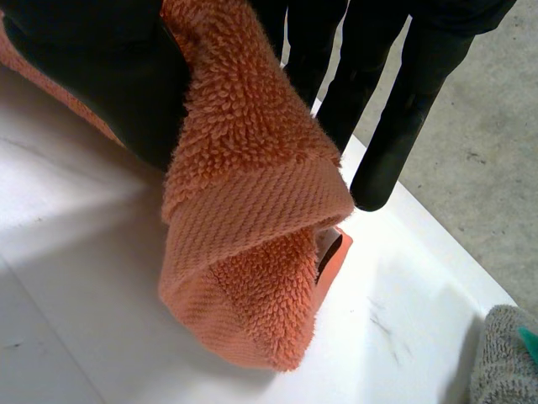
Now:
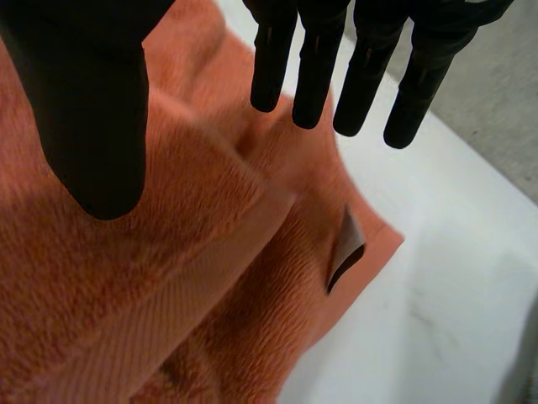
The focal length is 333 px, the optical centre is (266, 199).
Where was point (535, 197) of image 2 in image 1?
[468, 246]
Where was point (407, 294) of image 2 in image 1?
[369, 306]
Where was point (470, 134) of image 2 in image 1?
[415, 187]
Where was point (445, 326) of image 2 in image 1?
[400, 337]
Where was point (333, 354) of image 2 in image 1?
[312, 346]
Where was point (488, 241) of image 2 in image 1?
[432, 275]
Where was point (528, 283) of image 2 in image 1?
[464, 312]
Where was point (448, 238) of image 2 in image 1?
[401, 267]
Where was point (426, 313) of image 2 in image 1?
[385, 324]
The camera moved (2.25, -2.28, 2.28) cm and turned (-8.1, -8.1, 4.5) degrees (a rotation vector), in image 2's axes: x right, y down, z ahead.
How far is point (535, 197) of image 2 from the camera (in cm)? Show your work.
In image 1: (468, 246)
Lens distortion: small
Without the rotation = (468, 246) rotated by (8.1, 8.1, -4.5) degrees = (539, 182)
Shift in y = 182 - 197 = -15 px
Pixels from centre = 182 - 199 = -17 px
Depth = (focal length * move down - pixels from centre * move ahead) / shift = (333 * (-2.28) - (-17) * 2.28) / (-15) = (-759.24 - (-38.76)) / (-15) = -720.48 / (-15) = 48.0 cm
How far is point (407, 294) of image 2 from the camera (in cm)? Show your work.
In image 1: (369, 306)
Lens distortion: small
Without the rotation = (369, 306) rotated by (8.1, 8.1, -4.5) degrees = (425, 250)
Shift in y = 250 - 294 = -44 px
Pixels from centre = 250 - 199 = 51 px
Depth = (focal length * move down - pixels from centre * move ahead) / shift = (333 * (-2.28) - 51 * 2.28) / (-44) = (-759.24 - 116.28) / (-44) = -875.52 / (-44) = 19.9 cm
